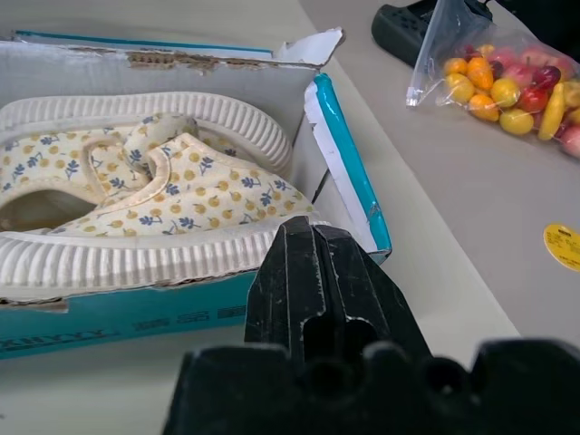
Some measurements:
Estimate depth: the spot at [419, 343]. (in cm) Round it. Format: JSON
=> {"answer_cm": 6}
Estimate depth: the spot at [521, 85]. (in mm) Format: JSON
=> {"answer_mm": 368}
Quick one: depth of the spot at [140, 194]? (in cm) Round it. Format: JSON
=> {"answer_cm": 16}
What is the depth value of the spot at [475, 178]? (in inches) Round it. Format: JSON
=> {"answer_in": 13}
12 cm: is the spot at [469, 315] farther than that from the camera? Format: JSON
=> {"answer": true}
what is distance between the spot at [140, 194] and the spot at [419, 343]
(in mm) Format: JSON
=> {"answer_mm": 136}
